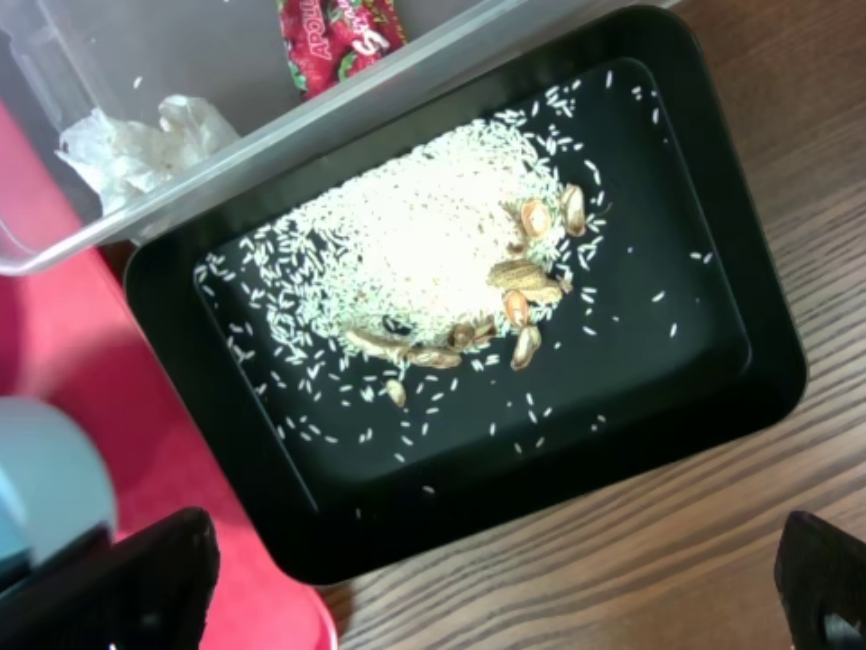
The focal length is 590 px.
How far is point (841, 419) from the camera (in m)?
0.296
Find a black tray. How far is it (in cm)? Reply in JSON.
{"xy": [350, 508], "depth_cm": 32.3}
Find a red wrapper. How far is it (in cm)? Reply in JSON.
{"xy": [343, 33], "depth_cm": 25.9}
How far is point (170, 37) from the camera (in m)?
0.272
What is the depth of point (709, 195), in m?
0.266
